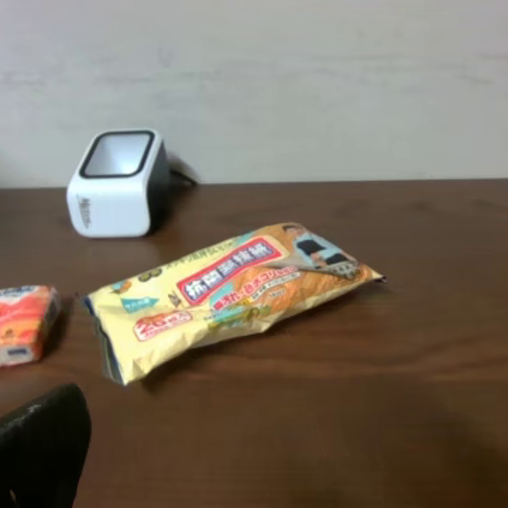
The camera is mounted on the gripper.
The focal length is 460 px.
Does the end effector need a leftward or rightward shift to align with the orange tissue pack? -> left
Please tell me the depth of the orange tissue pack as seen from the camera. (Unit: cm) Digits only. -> 32.7
